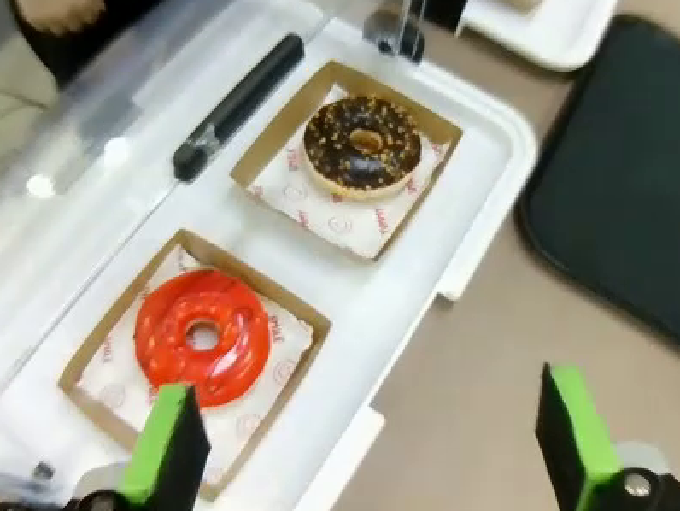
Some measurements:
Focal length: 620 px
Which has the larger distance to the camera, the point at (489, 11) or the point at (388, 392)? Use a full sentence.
Measured from the camera, the farther of the point at (489, 11) and the point at (388, 392) is the point at (489, 11).

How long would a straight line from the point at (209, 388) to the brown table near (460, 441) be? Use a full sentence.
The estimated distance from the brown table near (460, 441) to the point at (209, 388) is 18 centimeters.

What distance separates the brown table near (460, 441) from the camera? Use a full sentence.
The distance between the camera and the brown table near (460, 441) comes out to 42 centimeters.

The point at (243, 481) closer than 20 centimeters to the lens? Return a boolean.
False

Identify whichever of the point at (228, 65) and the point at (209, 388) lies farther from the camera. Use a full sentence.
Between the point at (228, 65) and the point at (209, 388), the greater distance from the camera belongs to the point at (209, 388).

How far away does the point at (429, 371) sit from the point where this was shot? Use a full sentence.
Looking through the camera, the point at (429, 371) is about 44 centimeters away.

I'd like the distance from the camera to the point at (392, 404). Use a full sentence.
The range from the camera to the point at (392, 404) is 43 centimeters.

